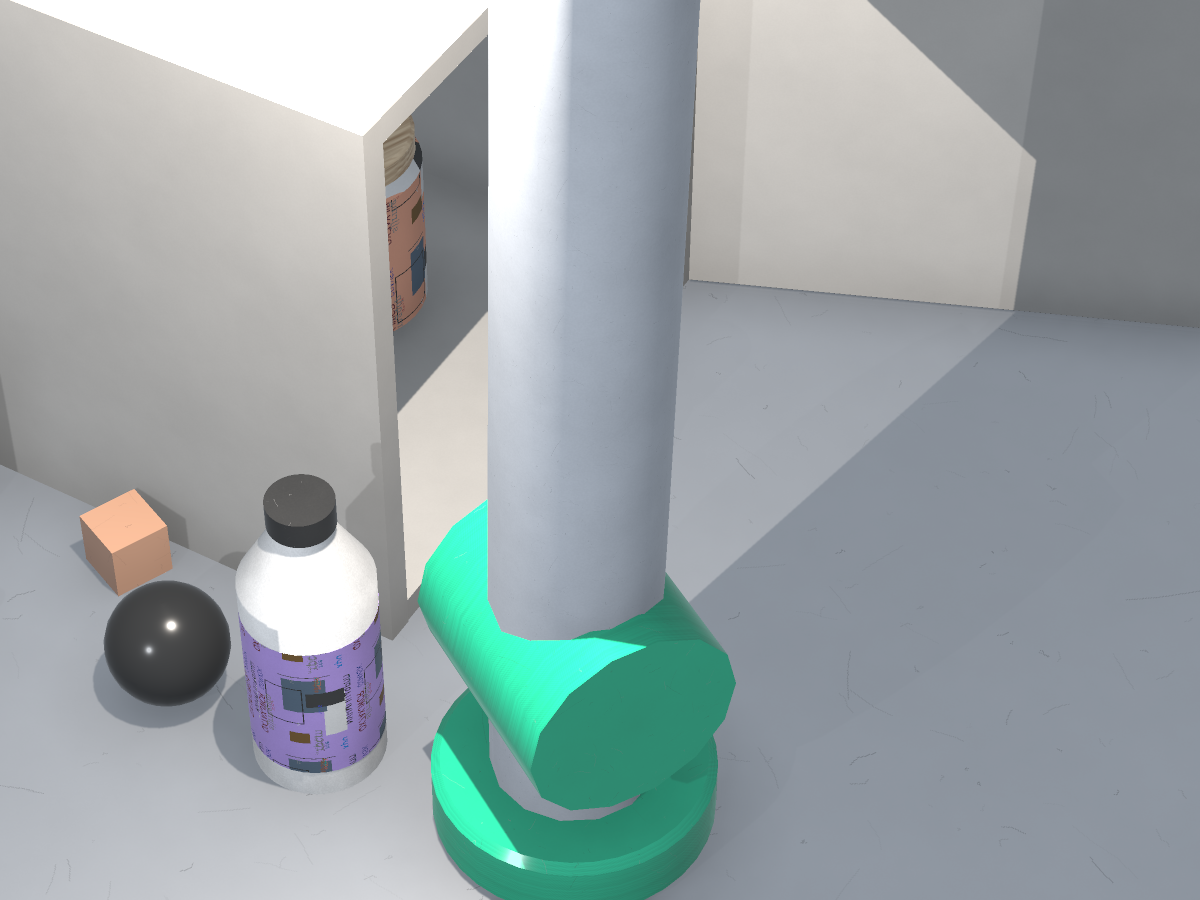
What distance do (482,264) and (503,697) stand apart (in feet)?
1.298

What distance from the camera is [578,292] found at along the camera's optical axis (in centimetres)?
112.2

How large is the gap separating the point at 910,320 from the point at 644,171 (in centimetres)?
53.8

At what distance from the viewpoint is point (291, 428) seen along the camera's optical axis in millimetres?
1387

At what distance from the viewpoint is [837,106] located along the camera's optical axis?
5.020 feet

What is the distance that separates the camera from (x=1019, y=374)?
1.581m

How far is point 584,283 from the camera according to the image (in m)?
1.119

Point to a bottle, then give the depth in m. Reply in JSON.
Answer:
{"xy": [311, 643], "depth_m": 1.318}

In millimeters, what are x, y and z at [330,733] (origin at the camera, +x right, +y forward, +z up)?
(-117, 1362, -123)

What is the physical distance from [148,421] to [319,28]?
241mm

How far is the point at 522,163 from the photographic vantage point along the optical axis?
3.584ft

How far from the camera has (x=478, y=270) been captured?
1.611m

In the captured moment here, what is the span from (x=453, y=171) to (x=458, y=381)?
15.0 cm

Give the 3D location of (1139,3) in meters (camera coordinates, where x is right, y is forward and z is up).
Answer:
(0.251, 1.463, 0.208)

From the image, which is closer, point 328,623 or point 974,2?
point 328,623

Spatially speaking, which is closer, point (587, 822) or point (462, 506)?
point (587, 822)

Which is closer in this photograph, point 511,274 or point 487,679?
point 511,274

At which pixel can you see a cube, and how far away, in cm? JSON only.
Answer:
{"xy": [126, 542], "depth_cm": 145.5}

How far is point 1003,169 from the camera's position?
5.067 feet
